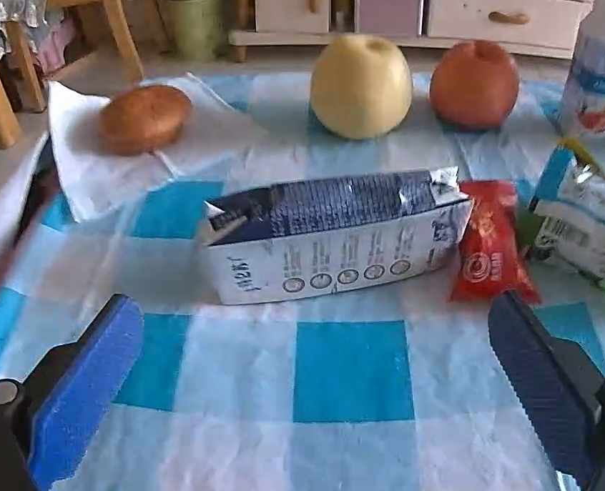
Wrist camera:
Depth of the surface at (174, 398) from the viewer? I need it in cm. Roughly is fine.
20 cm.
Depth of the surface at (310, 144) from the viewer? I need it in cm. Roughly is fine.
33 cm.
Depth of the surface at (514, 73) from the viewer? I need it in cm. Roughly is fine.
31 cm.
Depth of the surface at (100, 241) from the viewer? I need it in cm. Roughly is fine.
27 cm.
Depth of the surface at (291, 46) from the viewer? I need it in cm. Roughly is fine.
142 cm.
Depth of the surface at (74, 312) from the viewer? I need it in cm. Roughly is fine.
23 cm.
